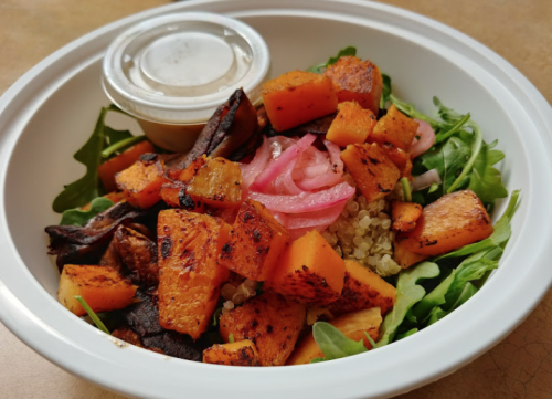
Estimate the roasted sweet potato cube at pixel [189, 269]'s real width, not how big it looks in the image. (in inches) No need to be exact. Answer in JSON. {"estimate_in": 1}
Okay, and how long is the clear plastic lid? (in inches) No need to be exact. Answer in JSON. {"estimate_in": 3}
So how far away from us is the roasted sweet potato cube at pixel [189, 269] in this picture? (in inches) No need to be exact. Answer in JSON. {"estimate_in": 10}
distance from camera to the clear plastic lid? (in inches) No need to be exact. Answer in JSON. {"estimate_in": 13}
